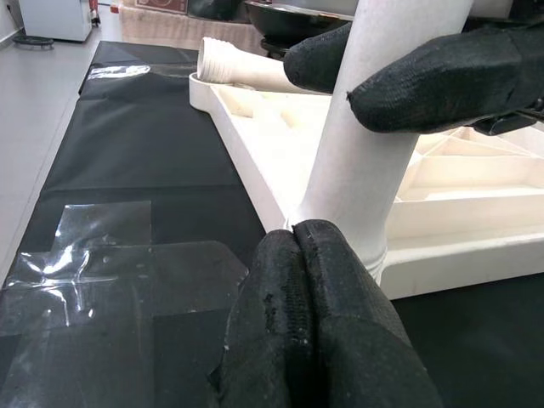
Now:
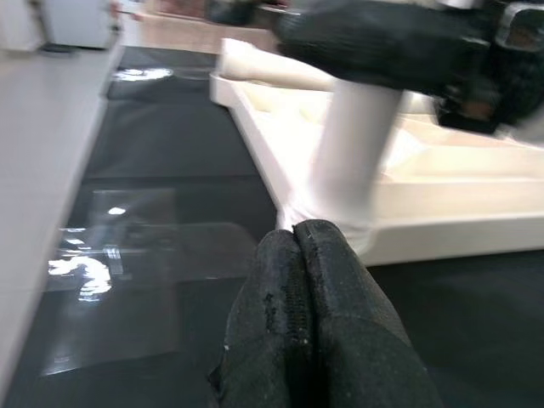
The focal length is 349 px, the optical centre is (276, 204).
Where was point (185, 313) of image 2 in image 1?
[162, 356]
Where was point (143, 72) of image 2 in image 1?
[119, 69]
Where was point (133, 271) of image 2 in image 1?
[102, 305]
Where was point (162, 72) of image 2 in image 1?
[140, 69]
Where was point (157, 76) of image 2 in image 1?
[135, 74]
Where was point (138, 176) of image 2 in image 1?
[111, 187]
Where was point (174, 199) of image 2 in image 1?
[151, 214]
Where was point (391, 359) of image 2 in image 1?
on the gripper
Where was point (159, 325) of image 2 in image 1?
[130, 373]
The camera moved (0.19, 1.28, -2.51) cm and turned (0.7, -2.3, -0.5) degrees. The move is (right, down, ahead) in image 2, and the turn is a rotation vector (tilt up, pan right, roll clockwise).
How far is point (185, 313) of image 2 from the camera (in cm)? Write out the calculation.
Match in image 1: (162, 356)
Lens distortion: small
Corrected for the turn = (162, 356) rotated by (-0.7, 2.3, 0.5) degrees = (175, 358)
Parallax in y = 358 − 313 = 45 px
Pixels from centre = 358 − 204 = 154 px
Depth = (focal length × move down − pixels from centre × move ahead) / parallax = (349 × 1.28 − 154 × (-2.51)) / 45 = (446.72 − (-386.54)) / 45 = 833.26 / 45 = 18.5 cm
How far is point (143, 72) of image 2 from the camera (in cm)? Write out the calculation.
Match in image 1: (119, 69)
Lens distortion: small
Corrected for the turn = (119, 69) rotated by (-0.7, 2.3, 0.5) degrees = (137, 75)
Parallax in x = 137 − 143 = -6 px, too small to triangulate
Depth by eye ≈ 49.3 cm
